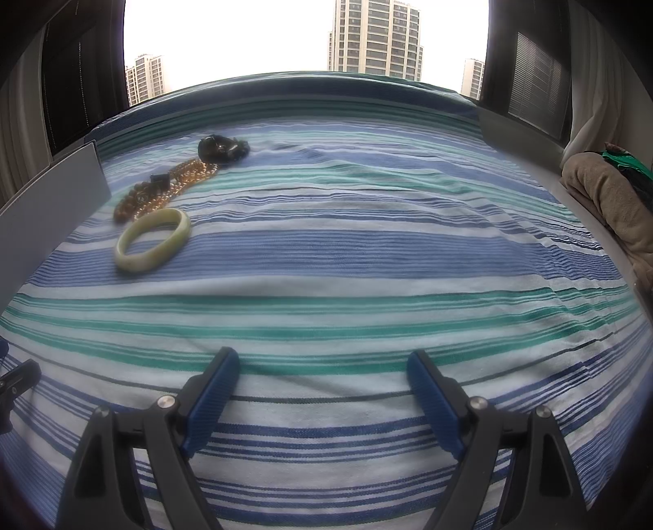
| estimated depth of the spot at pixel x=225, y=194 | 24.6 cm |
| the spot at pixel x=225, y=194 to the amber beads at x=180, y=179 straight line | 9.7 cm |
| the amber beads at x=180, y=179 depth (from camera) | 27.4 cm |
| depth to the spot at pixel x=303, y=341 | 13.3 cm |
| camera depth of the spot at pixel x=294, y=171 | 28.7 cm |
